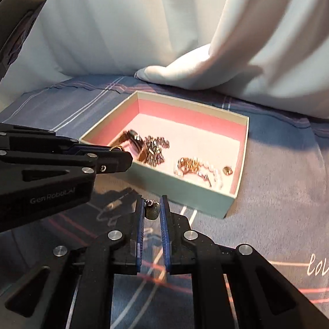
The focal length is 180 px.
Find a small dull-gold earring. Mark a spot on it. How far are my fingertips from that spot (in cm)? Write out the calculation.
Where the fingertips would meet: pixel (152, 204), depth ≈ 12.9 cm
Small dull-gold earring: pixel (152, 212), depth ≈ 12.3 cm
Ahead = object depth - fingertip depth = 12.3 - 12.9 = -0.6 cm
Right of the fingertips ≈ 0.0 cm
Down from the fingertips ≈ 0.4 cm
Distance = √(ahead² + right² + down²) = √((-0.6)² + 0.0² + 0.4²) = 0.7 cm
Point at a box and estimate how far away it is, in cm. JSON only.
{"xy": [192, 103], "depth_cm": 27.3}
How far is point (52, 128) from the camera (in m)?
0.346
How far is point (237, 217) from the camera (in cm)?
17.9
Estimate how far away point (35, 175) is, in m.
0.071
